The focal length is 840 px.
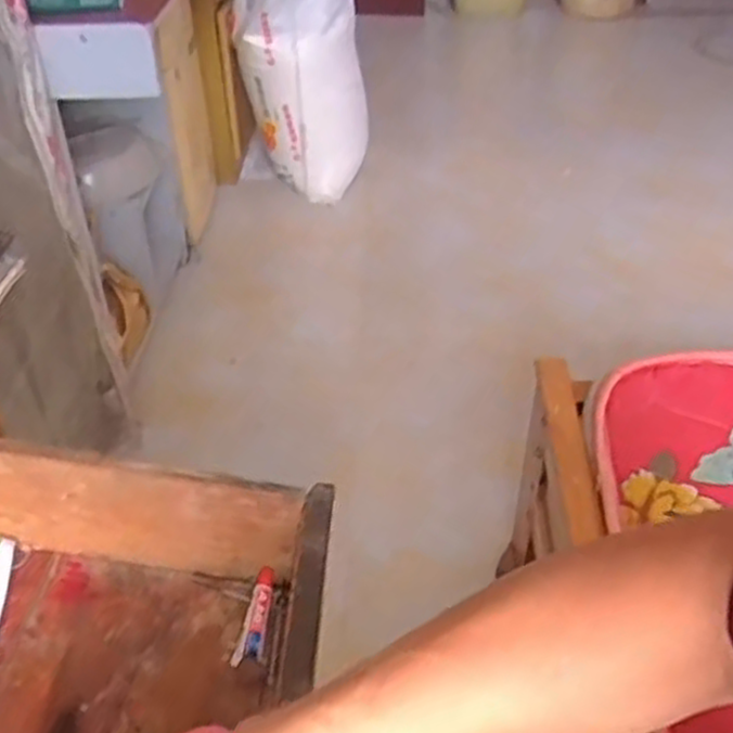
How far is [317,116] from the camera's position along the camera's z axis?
74.69 inches

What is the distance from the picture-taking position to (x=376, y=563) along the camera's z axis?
1.303m

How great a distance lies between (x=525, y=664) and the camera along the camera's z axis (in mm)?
333

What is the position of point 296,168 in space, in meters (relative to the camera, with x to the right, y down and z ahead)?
(-0.168, -0.475, 1.978)

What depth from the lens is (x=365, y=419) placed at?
1.512 meters

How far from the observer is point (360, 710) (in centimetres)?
32.7

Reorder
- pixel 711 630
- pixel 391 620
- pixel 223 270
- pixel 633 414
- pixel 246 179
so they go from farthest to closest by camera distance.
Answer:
1. pixel 246 179
2. pixel 223 270
3. pixel 391 620
4. pixel 633 414
5. pixel 711 630

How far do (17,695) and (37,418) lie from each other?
2.096ft

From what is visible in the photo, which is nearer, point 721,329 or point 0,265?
point 0,265

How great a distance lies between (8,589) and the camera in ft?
1.707

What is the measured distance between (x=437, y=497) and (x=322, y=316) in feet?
1.561

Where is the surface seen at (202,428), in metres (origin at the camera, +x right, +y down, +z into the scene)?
(-0.302, 0.113, 1.544)

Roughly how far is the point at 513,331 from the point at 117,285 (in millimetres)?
771

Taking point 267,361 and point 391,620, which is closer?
point 391,620

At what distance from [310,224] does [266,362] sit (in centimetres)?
45.7

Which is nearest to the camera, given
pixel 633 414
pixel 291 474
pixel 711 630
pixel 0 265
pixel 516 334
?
pixel 711 630

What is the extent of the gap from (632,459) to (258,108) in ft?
4.421

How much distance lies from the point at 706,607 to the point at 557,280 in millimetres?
1394

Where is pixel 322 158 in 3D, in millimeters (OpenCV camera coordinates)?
(-105, -498, 1977)

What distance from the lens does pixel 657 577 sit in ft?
1.089

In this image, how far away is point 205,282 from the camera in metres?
1.735

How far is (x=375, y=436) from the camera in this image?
4.904 feet

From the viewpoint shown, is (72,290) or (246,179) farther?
(246,179)
